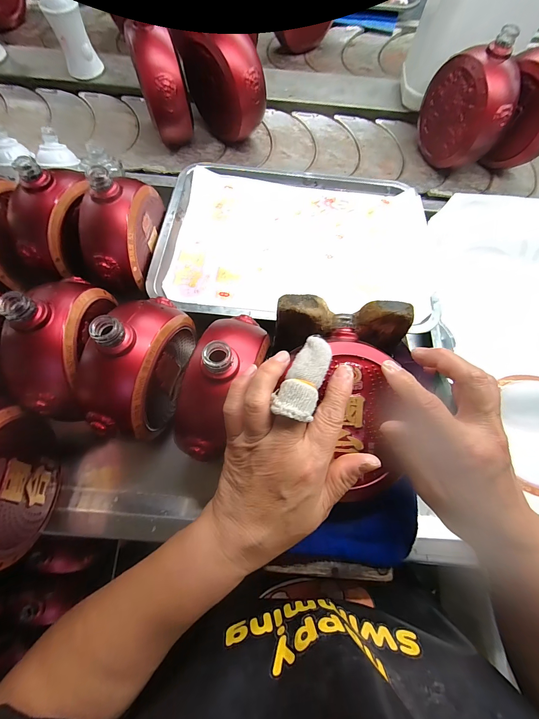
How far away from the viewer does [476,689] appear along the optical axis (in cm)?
19.2

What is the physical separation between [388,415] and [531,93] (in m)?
0.524

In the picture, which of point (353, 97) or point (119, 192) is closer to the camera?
point (119, 192)

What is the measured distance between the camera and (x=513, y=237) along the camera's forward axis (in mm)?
449

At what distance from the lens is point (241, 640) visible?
217 mm

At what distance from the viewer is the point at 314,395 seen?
0.199 meters

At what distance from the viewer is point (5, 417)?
0.247m

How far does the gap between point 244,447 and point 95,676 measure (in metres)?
0.182

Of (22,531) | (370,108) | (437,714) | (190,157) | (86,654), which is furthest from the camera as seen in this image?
(370,108)

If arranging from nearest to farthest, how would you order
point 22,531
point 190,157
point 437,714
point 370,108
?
point 437,714, point 22,531, point 190,157, point 370,108

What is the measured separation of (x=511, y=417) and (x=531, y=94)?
450mm

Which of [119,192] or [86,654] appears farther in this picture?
[119,192]

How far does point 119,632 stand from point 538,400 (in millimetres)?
483

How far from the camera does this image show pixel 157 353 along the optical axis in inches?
9.96

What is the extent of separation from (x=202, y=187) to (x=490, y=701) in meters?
0.569

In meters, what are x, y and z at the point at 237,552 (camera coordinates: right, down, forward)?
(-0.022, 0.131, 0.200)

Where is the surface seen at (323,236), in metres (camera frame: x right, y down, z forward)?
(0.075, -0.170, 0.411)

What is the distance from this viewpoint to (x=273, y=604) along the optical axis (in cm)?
24.1

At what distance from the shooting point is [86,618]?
21.5cm

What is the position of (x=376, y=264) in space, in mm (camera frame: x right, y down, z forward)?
(142, -126, 392)

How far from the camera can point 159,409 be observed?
0.280m

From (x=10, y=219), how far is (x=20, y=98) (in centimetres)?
41.7

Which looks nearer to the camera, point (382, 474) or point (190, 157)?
point (382, 474)
